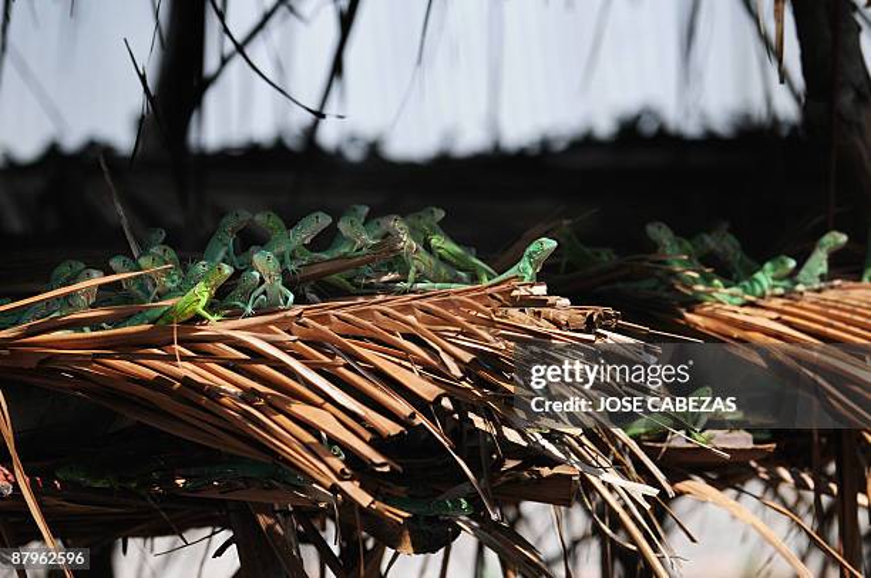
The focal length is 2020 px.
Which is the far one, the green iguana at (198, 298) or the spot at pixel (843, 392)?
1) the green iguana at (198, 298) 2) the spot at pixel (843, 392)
2

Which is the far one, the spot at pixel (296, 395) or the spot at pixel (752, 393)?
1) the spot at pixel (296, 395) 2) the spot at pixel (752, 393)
2

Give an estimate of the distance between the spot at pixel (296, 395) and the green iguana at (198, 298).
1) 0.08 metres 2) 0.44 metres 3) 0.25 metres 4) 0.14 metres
4

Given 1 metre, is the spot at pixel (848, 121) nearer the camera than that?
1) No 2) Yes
1

